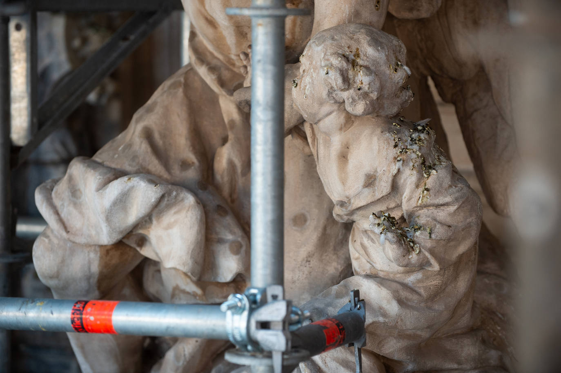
### So how far away from us is the red tape band on pole at (93,316) in this picture?
1.72 m.

### Measure how much further back point (533,179) is relative to the carved child figure at (390,208).
0.29 m.

### Between point (127,196) and the diagonal metal brace, which is nearer the lens?
Point (127,196).

### Camera-to-point (99,171) range?
2.15 m.

### Give me the direct distance from point (533,179) to the carved child figure at (390,208).
0.42 m.

### is point (3,132) closer than 6 m to the camera
(yes/no)
Yes.

### The red tape band on pole at (93,316) from the diagonal metal brace at (89,76), distance?
1.20 m.

